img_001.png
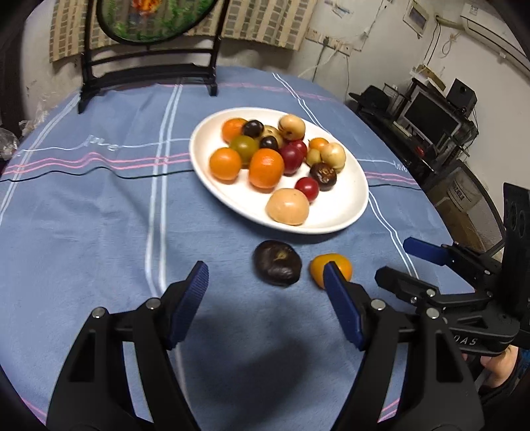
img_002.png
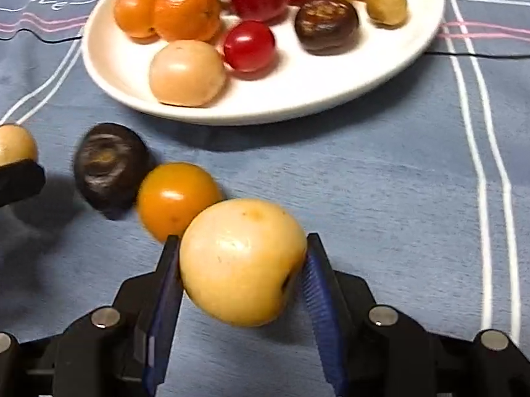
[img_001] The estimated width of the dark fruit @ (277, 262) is 1.8 inches.
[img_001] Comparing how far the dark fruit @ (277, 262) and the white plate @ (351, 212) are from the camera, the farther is the white plate.
